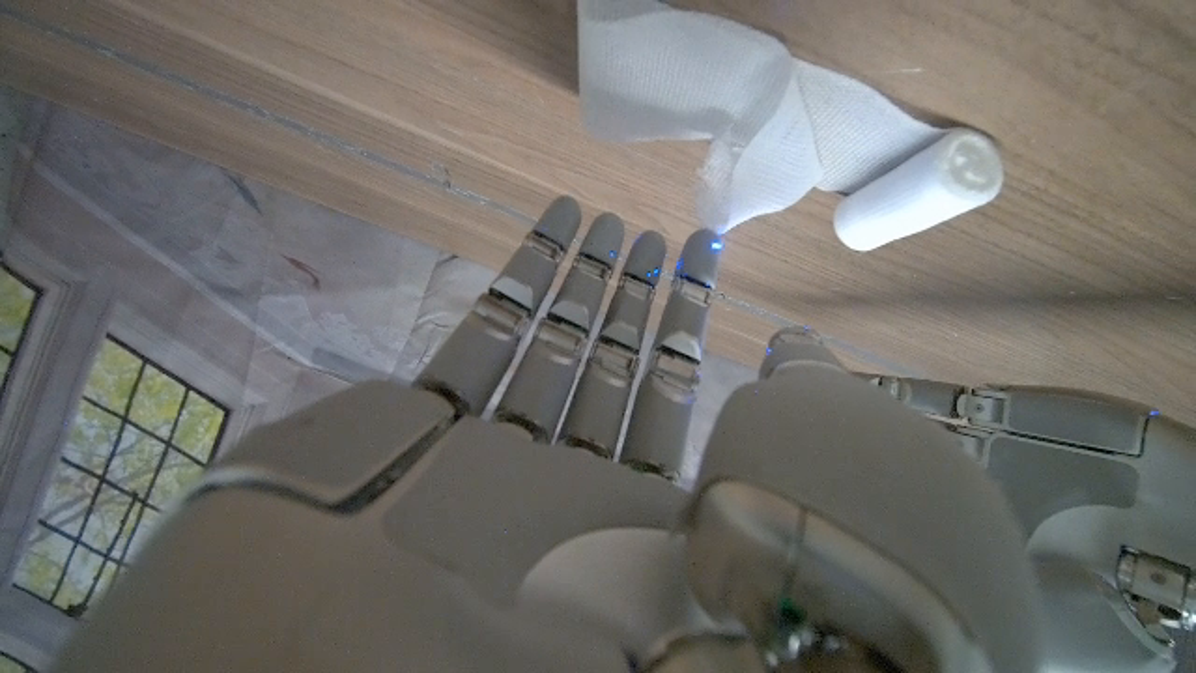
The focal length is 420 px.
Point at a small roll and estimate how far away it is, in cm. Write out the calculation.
Pixel: (916, 187)
Edges: (901, 165), (936, 222)
Size in pixels = sqrt((936 - 901)^2 + (222 - 165)^2) = 67 px
Actual size: about 2.3 cm
Distance from the camera = focal length * actual size / size in pixels = 420 * 2.3 / 67 = 14.4 cm
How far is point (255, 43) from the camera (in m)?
0.23
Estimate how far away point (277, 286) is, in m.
0.55
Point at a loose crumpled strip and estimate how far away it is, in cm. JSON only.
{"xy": [677, 85], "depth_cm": 15.7}
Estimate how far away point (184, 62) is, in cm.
28.5
